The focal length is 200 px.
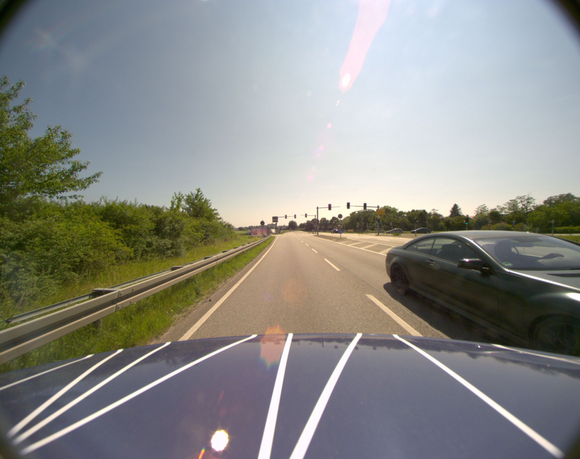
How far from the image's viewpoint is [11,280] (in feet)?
15.1

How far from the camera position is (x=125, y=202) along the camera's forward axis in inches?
414

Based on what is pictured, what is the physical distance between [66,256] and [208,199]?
18.0 m

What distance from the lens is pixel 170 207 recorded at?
16.3 m

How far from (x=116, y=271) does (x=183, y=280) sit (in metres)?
5.49

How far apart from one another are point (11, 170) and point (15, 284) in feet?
13.6

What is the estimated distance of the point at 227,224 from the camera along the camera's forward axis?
84.5ft

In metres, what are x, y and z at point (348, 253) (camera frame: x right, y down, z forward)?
(3.70, 1.40, 13.10)

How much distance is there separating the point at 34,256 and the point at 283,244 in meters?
18.6

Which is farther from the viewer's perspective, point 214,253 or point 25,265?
point 214,253

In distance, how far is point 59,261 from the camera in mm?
5565

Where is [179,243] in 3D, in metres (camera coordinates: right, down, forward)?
(-6.39, 0.65, 11.69)

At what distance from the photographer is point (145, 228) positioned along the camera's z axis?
10.6m

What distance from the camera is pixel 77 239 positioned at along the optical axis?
5831mm

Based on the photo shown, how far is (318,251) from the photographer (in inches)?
591

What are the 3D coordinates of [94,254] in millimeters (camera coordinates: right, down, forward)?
(-6814, 769, 7042)

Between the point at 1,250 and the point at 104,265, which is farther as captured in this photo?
the point at 104,265

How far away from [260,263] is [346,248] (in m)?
8.26

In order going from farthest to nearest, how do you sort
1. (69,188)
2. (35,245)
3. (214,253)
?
1. (214,253)
2. (69,188)
3. (35,245)

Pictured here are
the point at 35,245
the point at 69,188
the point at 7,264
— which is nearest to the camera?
the point at 7,264

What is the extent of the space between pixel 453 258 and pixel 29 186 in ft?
40.6

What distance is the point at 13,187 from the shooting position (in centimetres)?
598

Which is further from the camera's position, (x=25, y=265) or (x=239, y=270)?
(x=239, y=270)
